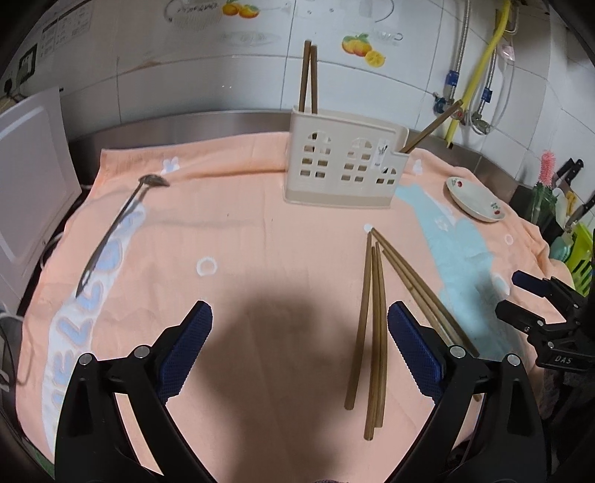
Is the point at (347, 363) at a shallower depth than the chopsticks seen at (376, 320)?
Yes.
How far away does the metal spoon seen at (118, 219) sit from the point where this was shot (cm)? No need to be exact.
25cm.
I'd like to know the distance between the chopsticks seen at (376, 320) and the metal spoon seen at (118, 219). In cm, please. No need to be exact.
36cm.
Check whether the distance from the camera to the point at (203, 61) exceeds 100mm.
Yes.
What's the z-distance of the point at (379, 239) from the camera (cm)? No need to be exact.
31cm.
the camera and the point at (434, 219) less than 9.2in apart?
No.
